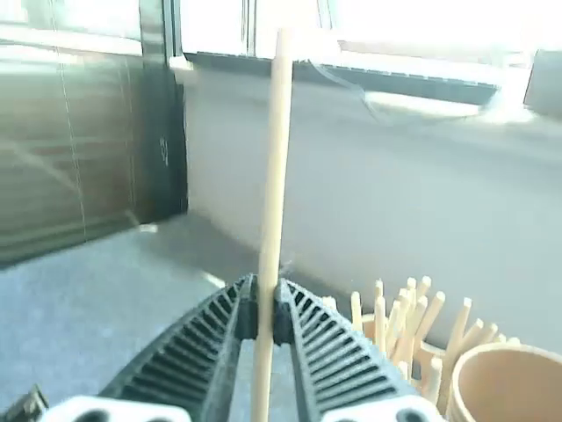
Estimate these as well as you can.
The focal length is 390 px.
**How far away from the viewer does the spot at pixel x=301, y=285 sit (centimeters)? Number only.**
59.4

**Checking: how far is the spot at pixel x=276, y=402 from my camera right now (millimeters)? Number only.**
397

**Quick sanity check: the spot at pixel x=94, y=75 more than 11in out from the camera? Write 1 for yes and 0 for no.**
1

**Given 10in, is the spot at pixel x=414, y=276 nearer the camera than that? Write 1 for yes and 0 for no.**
0

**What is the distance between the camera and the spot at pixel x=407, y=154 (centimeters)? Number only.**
46.2

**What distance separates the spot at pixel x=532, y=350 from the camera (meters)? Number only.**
0.207

